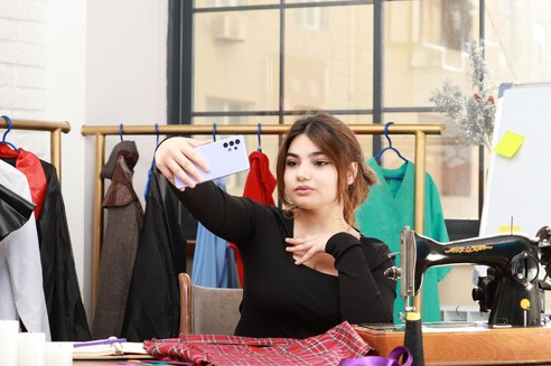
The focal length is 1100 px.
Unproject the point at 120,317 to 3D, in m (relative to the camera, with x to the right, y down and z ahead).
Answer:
(-0.57, 0.49, 4.05)

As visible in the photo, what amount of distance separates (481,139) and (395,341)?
7.46ft

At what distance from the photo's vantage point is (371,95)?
4587mm

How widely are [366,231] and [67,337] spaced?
1108mm

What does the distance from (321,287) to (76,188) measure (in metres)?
1.73

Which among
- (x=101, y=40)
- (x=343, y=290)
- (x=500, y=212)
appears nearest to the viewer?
(x=343, y=290)

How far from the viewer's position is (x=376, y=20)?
4.60 meters

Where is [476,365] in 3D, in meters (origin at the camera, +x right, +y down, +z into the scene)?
(0.40, 0.36, 2.21)

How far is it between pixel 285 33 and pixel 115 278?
135 cm

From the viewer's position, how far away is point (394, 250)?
3.84m

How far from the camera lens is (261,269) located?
2.83 m

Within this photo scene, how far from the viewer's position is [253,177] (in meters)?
4.02

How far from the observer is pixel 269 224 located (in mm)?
2891

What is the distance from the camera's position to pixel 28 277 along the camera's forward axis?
11.9 feet

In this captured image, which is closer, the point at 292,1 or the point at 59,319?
the point at 59,319

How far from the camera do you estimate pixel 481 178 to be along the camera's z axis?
440 centimetres

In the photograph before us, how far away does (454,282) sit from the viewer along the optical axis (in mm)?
4300

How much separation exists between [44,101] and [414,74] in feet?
4.90

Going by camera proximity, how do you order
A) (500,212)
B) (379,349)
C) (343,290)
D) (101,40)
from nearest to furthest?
(379,349)
(343,290)
(500,212)
(101,40)

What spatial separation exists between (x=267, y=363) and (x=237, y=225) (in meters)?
0.77

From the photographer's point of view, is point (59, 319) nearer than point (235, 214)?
No

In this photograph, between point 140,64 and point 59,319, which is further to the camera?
point 140,64

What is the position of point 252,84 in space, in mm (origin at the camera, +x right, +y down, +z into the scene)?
(-99, -423, 4732)
